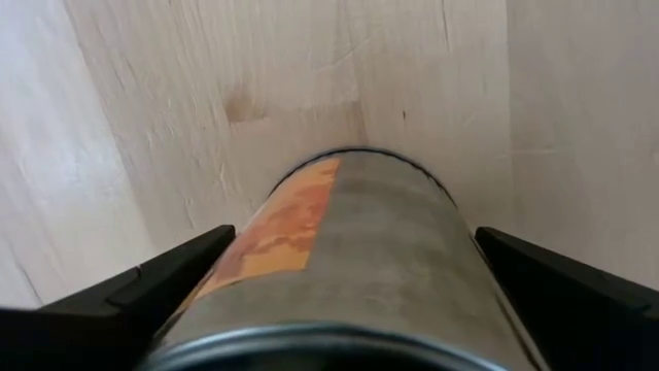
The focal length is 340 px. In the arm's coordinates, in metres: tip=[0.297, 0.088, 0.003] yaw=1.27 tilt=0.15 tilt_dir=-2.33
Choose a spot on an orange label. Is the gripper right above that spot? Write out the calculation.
Orange label: pixel (282, 227)
Where the gripper would land: (362, 218)
Gap right in the image ≈ -0.016 m
Gap up in the image ≈ 0.019 m, ignoring height (the point only appears below the landing spot because of the viewpoint)
Image right, in the arm's axes = (cos(yaw), sin(yaw)) = (cos(1.27), sin(1.27)) = (0.296, 0.955)
Image up, in the arm's axes = (-sin(yaw), cos(yaw)) = (-0.955, 0.296)
Move = gap right · image right + gap up · image up = -0.016 · (0.296, 0.955) + 0.019 · (-0.955, 0.296) = (-0.023, -0.010) m
Goal = tip + move = (0.297, 0.088) + (-0.023, -0.010) = (0.274, 0.078) m
Length of the move = √((-0.023)² + (-0.010)²) = 0.025 m
Lined up (within 0.02 m)? 0.025 ≥ 0.02, so no
